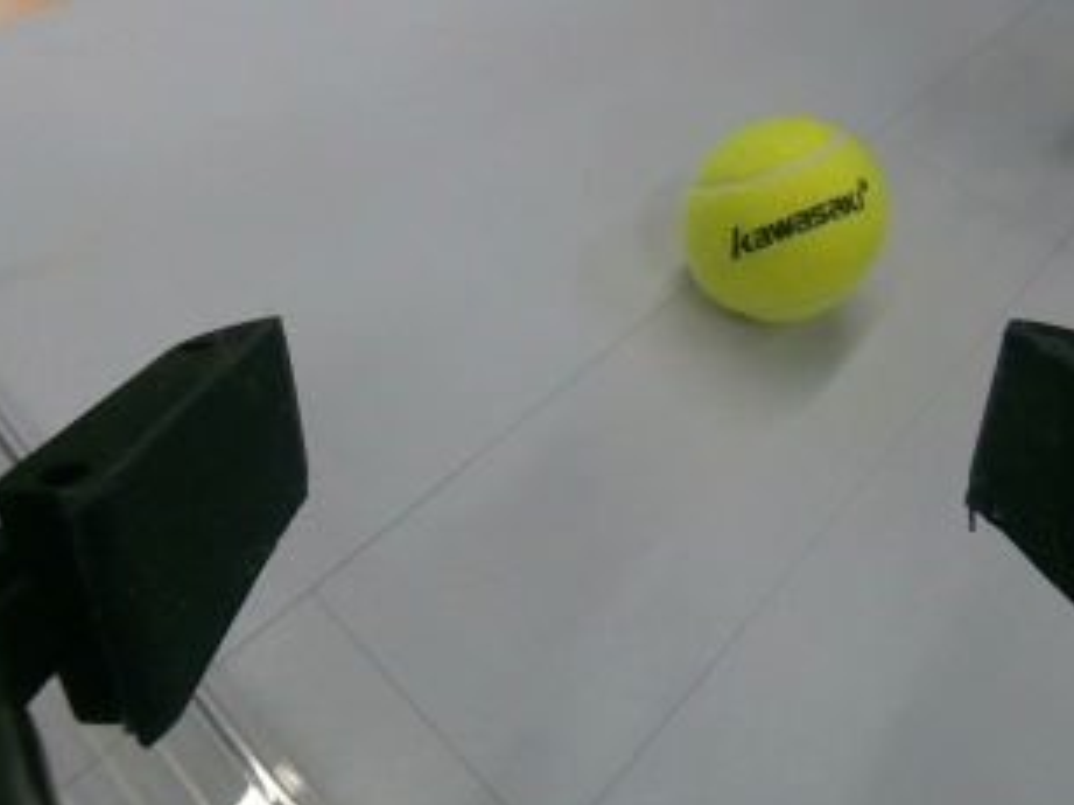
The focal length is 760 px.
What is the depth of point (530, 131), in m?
0.32
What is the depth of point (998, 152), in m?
0.35
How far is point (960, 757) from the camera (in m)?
0.20
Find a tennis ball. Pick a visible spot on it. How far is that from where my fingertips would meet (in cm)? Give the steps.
Where the fingertips would meet: pixel (624, 387), depth: about 10.8 cm
Tennis ball: pixel (785, 201), depth: about 22.6 cm
Ahead = object depth - fingertip depth = 22.6 - 10.8 = 11.8 cm
Right of the fingertips: about 5.3 cm
Down from the fingertips: about -6.1 cm
Distance = sqrt(ahead^2 + right^2 + down^2) = sqrt(11.8^2 + 5.3^2 + (-6.1)^2) = 14.3 cm
